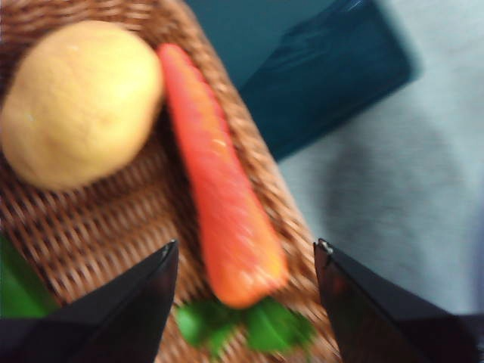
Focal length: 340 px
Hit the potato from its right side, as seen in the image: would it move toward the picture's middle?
no
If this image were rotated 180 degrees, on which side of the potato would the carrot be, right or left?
left
